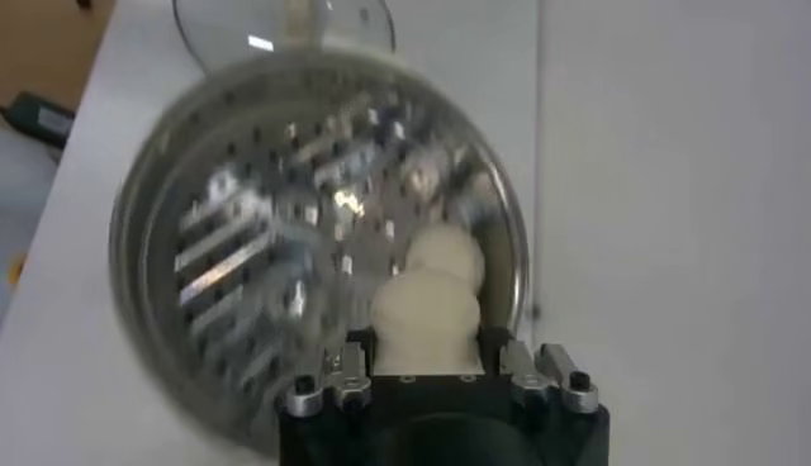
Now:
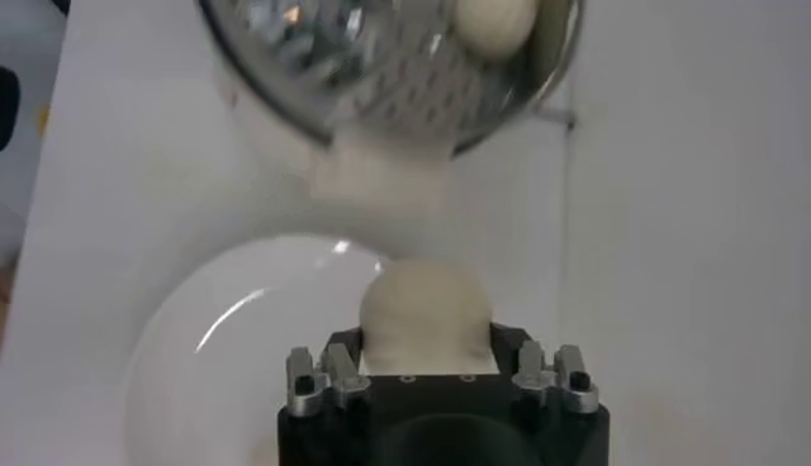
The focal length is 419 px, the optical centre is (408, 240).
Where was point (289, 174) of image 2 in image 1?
hidden
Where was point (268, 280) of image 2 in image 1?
out of view
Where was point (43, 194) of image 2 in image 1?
out of view
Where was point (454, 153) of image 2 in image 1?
hidden
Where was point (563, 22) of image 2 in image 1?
[509, 288]
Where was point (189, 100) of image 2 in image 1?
hidden
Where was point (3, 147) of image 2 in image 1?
out of view
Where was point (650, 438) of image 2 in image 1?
out of view
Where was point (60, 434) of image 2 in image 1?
out of view
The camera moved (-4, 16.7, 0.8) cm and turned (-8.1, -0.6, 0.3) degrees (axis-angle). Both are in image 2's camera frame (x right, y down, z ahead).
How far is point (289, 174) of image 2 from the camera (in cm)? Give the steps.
Match in image 1: hidden, so can't triangulate
Depth ≈ 45.2 cm
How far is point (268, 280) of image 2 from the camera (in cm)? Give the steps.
Match in image 1: out of view, so can't triangulate
Depth ≈ 42.6 cm
